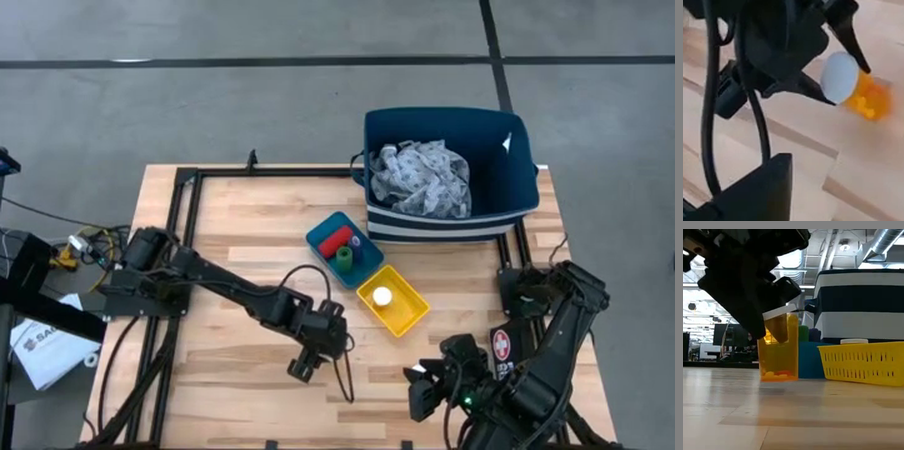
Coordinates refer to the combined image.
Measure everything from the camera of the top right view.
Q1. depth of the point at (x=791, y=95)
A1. 481 millimetres

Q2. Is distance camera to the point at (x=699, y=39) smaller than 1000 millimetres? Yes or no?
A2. yes

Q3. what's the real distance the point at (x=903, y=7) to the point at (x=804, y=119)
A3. 169 millimetres

